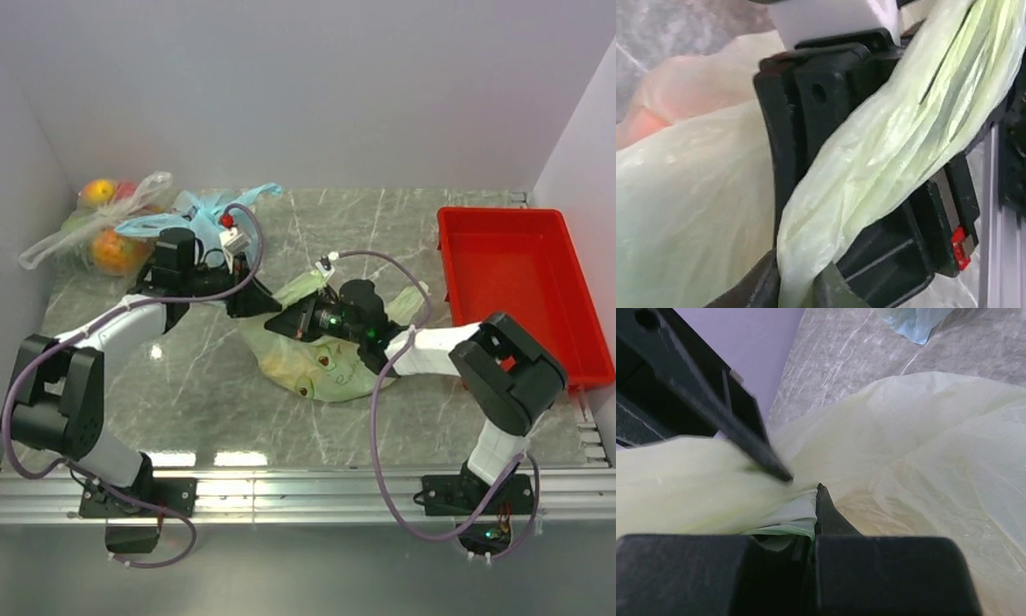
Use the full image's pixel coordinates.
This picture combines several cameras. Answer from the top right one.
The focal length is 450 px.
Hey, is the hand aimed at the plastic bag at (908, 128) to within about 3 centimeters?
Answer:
No.
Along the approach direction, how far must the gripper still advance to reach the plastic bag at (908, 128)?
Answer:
19 millimeters.
